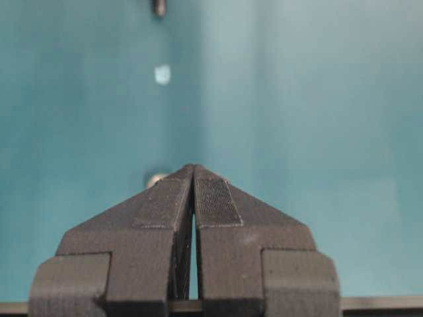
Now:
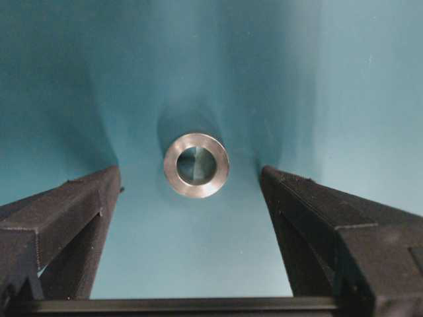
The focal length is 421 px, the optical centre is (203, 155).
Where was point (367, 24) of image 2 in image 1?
[239, 111]
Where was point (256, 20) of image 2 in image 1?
[188, 111]
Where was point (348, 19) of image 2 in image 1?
[230, 109]
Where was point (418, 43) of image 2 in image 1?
[265, 119]
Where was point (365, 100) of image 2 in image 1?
[243, 145]
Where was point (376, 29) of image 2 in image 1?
[244, 113]
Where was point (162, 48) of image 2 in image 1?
[145, 125]
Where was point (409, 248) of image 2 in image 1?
on the gripper
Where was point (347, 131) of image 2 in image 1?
[237, 161]
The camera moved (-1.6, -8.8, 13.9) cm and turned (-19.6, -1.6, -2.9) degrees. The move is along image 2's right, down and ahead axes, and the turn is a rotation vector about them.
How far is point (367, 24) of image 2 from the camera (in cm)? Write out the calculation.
Match in image 1: (239, 111)
Lens distortion: small
Corrected for the turn = (239, 111) rotated by (19.6, 1.6, 2.9) degrees = (262, -44)
Parallax in x = 262 - 367 = -105 px
Pixels from centre = 262 - 203 = 59 px
Depth = (focal length · move right - pixels from centre · move ahead) / parallax = (421 · (-1.6) - 59 · 13.9) / (-105) = (-673.6 - 820.1) / (-105) = -1493.7 / (-105) = 14.2 cm
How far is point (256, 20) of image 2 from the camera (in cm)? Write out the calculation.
Match in image 1: (188, 111)
Lens distortion: small
Corrected for the turn = (188, 111) rotated by (19.6, 1.6, 2.9) degrees = (205, -47)
Parallax in y = -47 - 20 = -67 px
Pixels from centre = -47 - 155 = -202 px
Depth = (focal length · move down - pixels from centre · move ahead) / parallax = (421 · (-8.8) - (-202) · 13.9) / (-67) = (-3704.8 - (-2807.8)) / (-67) = -897 / (-67) = 13.4 cm
